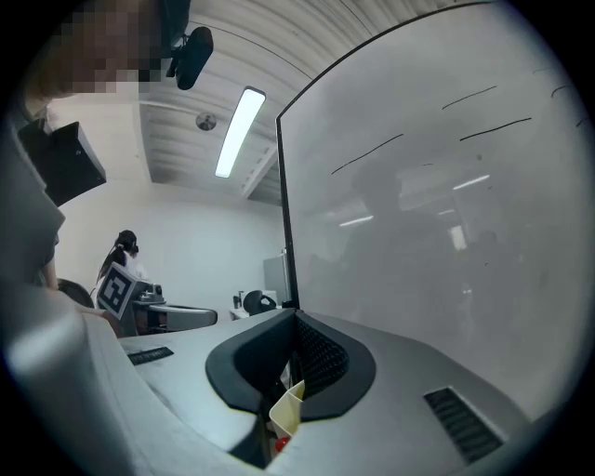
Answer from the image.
nearer the camera? the spot at (231, 115) or the spot at (311, 170)
A: the spot at (311, 170) B: the spot at (231, 115)
Answer: A
The spot at (321, 200) is how far from the camera?
A: 249 mm B: 148 mm
Answer: A
From where this photo was taken, how far away is the spot at (231, 304)?
A: 963 mm B: 9654 mm C: 4477 mm D: 2076 mm
Answer: D
Can you tell me whether the spot at (352, 159) or the spot at (284, 165) is closer to the camera?
A: the spot at (284, 165) B: the spot at (352, 159)
Answer: B
